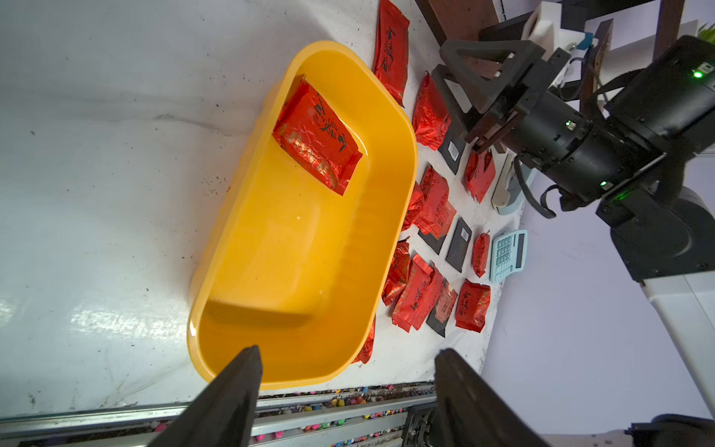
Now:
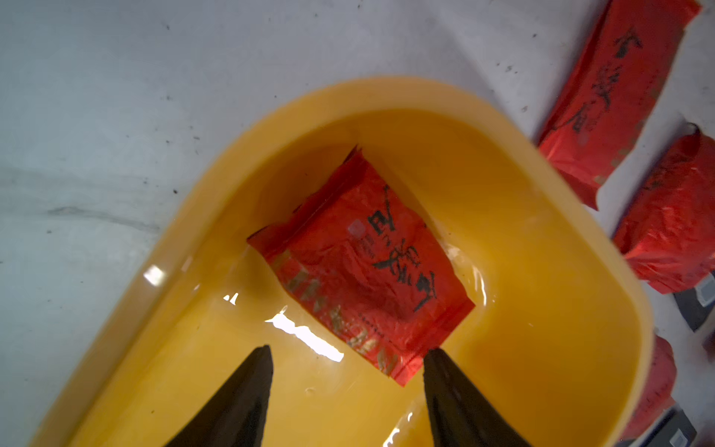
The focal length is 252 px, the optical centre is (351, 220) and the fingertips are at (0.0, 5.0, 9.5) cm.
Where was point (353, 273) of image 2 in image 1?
[313, 132]
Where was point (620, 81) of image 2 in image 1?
[393, 49]
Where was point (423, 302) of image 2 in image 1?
[342, 148]
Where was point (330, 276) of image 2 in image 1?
[304, 133]
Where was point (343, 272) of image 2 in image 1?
[309, 131]
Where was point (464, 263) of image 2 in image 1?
[354, 134]
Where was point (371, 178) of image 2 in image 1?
[312, 89]
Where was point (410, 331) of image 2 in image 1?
[340, 163]
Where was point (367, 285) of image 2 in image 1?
[319, 138]
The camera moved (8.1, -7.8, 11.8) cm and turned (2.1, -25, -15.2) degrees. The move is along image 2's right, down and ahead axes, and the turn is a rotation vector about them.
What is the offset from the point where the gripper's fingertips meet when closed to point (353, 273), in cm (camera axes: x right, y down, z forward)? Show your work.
In image 1: (313, 132)
Lens distortion: small, but non-square pixels can throw off triangulation
Depth ≈ 9.8 cm
Right of the camera ≈ 0.1 cm
Down from the camera ≈ 1.9 cm
Offset = (right, down, depth) − fingertips = (0.1, 1.9, 9.8) − (0.0, 5.0, 9.5) = (0.1, -3.1, 0.3) cm
If I closed now, would that point be between the fingertips? no
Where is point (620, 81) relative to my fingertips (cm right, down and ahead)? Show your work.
In image 1: (393, 49)
Lens distortion: small, but non-square pixels can throw off triangulation
Depth ≈ 12.6 cm
Right of the camera ≈ 13.6 cm
Down from the camera ≈ -6.6 cm
Offset = (right, down, depth) − fingertips = (13.6, -6.6, 12.6) − (0.0, 5.0, 9.5) = (13.6, -11.6, 3.1) cm
If I closed now, would that point be between the fingertips? no
